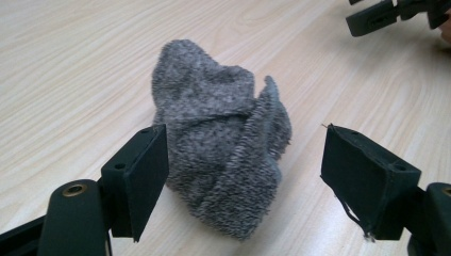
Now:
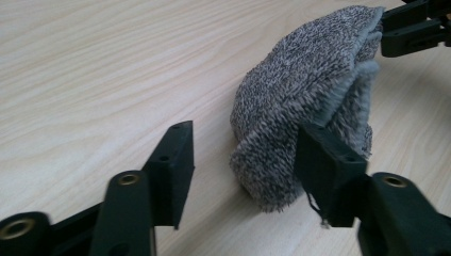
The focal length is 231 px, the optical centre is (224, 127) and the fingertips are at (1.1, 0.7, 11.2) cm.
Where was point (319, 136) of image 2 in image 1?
[128, 185]
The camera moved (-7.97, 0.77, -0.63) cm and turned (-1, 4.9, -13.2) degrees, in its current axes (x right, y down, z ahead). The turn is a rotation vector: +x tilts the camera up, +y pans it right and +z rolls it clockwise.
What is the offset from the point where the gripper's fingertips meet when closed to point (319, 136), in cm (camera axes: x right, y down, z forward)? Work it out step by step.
Match in image 1: (128, 185)
Lens distortion: small
Without the rotation = (128, 185) rotated by (1, -4.9, 13.2) degrees = (94, 157)
Shift in x = 94 - 319 = -225 px
Pixels from centre = 94 - 224 = -130 px
Depth = (focal length * move right - pixels from centre * move ahead) / shift = (231 * (-7.97) - (-130) * (-0.63)) / (-225) = (-1841.07 - 81.9) / (-225) = -1922.97 / (-225) = 8.5 cm
Right of the camera = (x - centre x) * depth / focal length = (319 - 224) * 8.5 / 231 = 3.5 cm
Down from the camera = (y - centre y) * depth / focal length = (136 - 127) * 8.5 / 231 = 0.3 cm
Offset = (right, down, depth) - fingertips = (3.5, 0.3, 8.5) - (1.1, 0.7, 11.2) = (2.4, -0.4, -2.7) cm
If I closed now, would that point be between the fingertips? maybe
